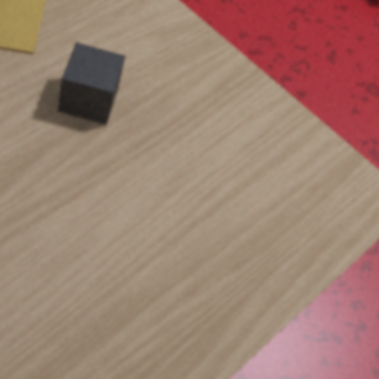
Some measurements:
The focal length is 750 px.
> What's the depth to the cube located at [91, 83] in cm?
44.8
> From where this photo was taken, how far away is the surface at [291, 295] in cm?
43.6
> What's the range from the camera to the surface at [200, 173] in cm?
47.0
